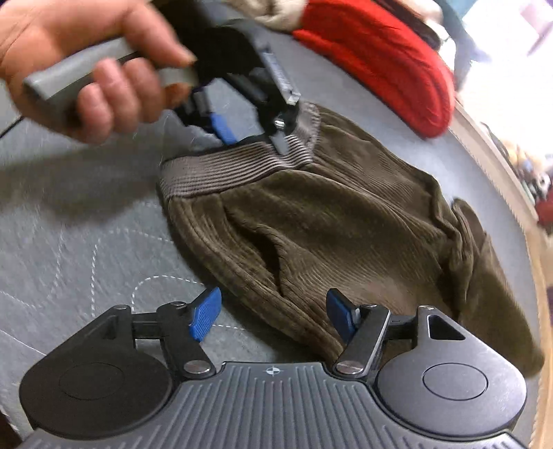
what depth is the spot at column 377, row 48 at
I'd estimate 562 mm.

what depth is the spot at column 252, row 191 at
I'd estimate 252 mm.

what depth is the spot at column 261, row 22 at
I'd estimate 660 mm.

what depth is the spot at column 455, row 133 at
I'd estimate 954 mm.

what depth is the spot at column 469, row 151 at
I'd estimate 954 mm.

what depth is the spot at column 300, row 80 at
I'd estimate 527 mm.

